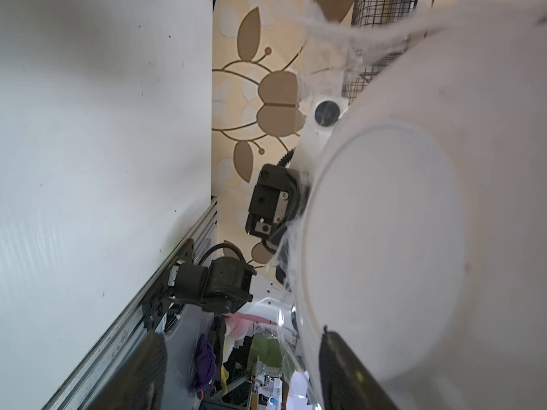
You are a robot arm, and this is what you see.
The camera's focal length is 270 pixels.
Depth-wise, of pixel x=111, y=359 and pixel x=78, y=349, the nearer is pixel x=78, y=349.
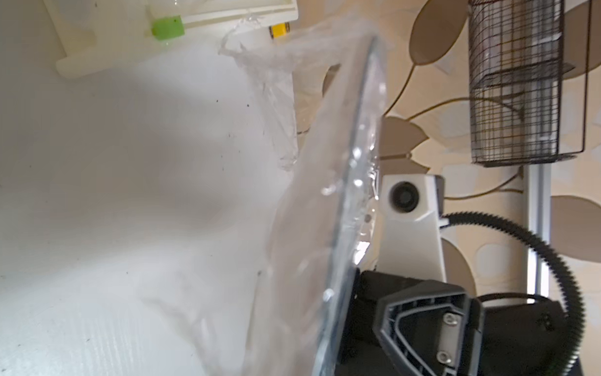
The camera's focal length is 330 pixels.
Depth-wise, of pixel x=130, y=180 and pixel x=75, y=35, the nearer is pixel x=75, y=35.
